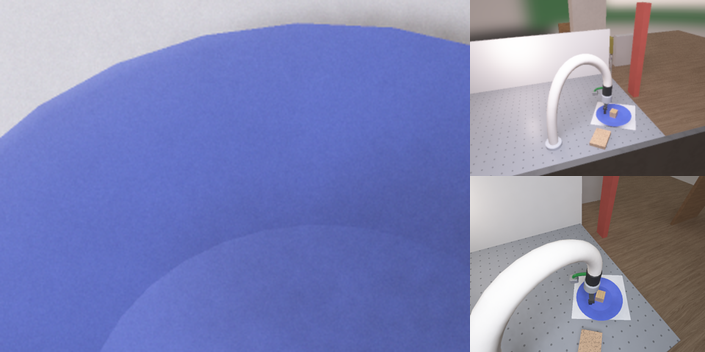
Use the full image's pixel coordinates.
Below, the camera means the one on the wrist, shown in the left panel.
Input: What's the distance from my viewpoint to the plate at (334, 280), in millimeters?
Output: ~157 millimeters
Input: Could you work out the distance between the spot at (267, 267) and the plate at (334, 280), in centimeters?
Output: ~1.7 centimeters
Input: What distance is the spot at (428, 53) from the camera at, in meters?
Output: ~0.126 meters
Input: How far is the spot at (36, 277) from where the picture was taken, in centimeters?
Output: ~16.3 centimeters
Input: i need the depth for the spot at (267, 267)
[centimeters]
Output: ~15.9 centimeters
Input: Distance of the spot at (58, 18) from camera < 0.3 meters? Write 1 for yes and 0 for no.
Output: 1
